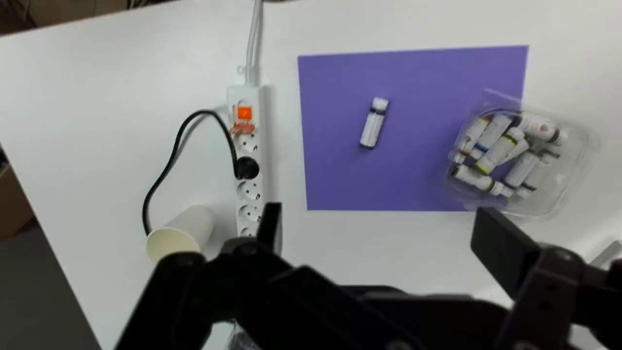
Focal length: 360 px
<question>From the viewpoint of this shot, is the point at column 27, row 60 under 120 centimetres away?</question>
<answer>Yes.</answer>
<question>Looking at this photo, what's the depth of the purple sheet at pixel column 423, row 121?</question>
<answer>54.8 centimetres.</answer>
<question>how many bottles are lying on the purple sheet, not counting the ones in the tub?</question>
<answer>There is one bottle lying on the sheet outside the tub.</answer>
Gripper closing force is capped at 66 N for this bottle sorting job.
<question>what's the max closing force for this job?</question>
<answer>66 N</answer>
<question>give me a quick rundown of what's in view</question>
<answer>A white table has a purple sheet on it, with a clear plastic tub of small capped bottles at the sheet's right edge and a similar bottle lying on the sheet. To the left there's a white power strip with an orange switch and a black cable plugged in, next to a white cup on its side. The black gripper is in the foreground at the bottom.</answer>
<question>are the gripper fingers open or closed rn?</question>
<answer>The gripper is open, with its two black fingers spread wide apart.</answer>
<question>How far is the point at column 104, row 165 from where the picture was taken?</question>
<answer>62.8 centimetres.</answer>
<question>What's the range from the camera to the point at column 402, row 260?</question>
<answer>63.9 centimetres.</answer>
